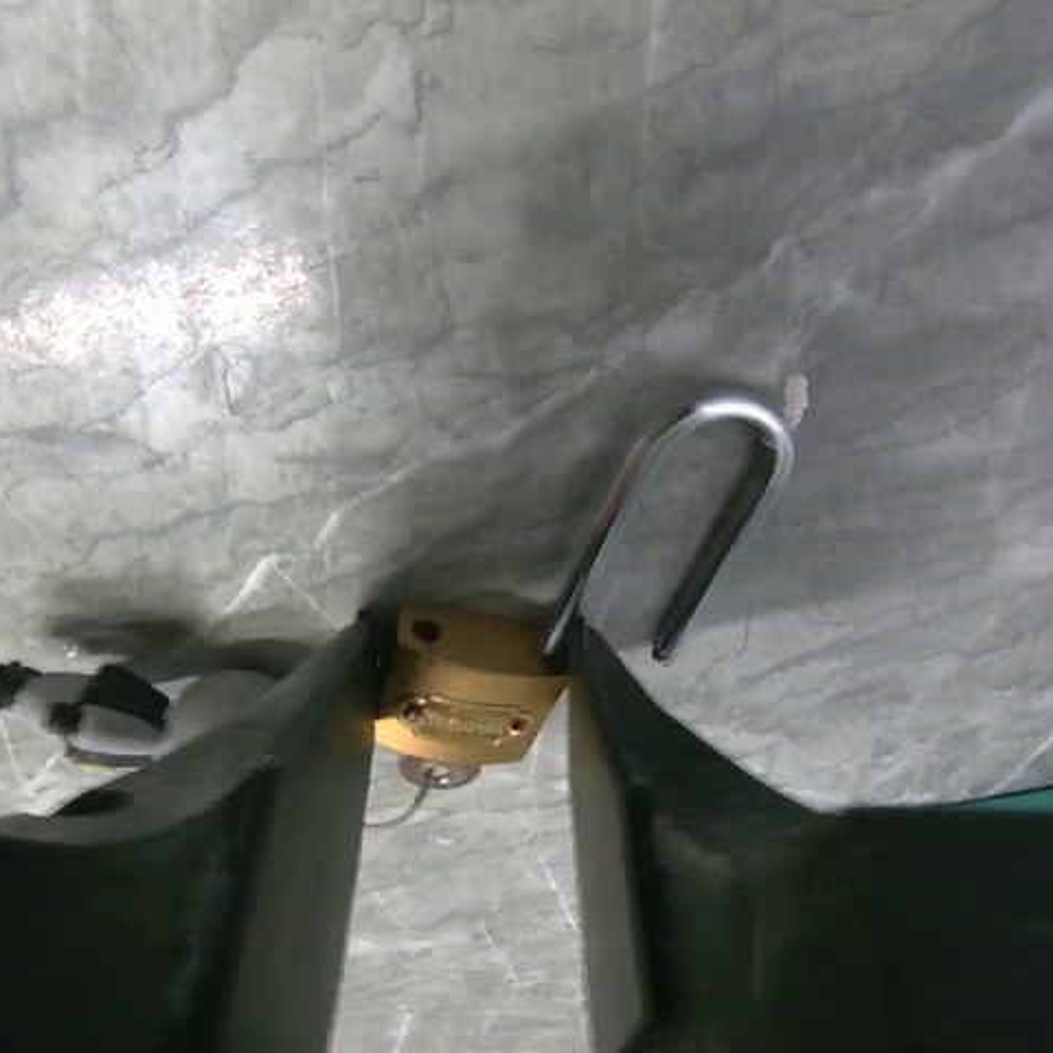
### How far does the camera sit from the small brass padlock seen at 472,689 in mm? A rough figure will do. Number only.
144

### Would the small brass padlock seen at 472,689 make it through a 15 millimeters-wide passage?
nope

